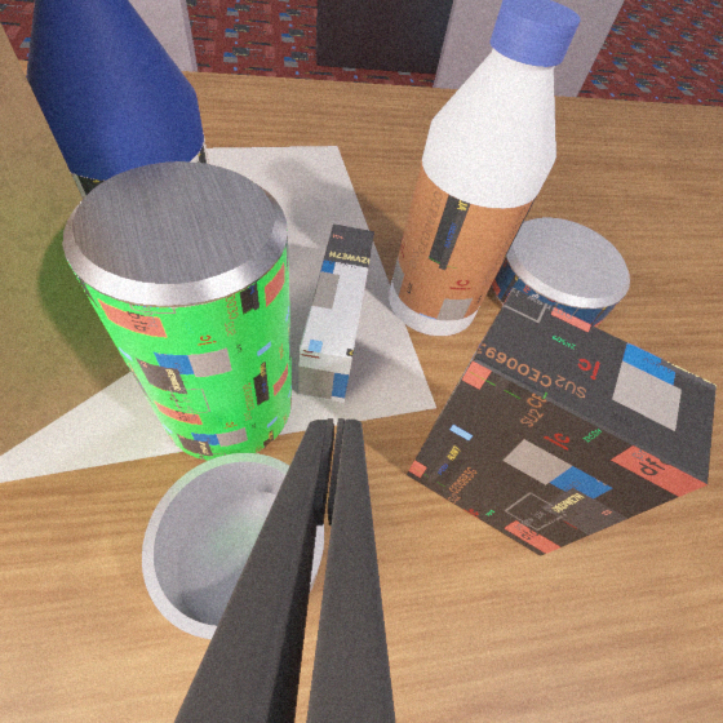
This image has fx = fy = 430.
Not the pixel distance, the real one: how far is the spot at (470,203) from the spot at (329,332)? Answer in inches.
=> 3.5 inches.
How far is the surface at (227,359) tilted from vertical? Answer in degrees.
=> 0 degrees.
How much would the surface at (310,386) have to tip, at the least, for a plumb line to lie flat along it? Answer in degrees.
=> 0 degrees.
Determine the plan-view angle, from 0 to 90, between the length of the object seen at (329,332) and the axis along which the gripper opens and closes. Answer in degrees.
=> 83 degrees.
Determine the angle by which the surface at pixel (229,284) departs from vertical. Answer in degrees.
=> 44 degrees.
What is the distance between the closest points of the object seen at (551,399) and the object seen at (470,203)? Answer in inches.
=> 2.3 inches.
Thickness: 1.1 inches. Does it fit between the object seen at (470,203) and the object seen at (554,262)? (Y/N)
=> N.
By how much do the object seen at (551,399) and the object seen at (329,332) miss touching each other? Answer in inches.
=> 1.9 inches.
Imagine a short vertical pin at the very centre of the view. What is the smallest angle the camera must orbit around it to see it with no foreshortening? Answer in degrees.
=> 55 degrees.
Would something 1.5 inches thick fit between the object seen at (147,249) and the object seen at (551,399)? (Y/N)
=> Y.
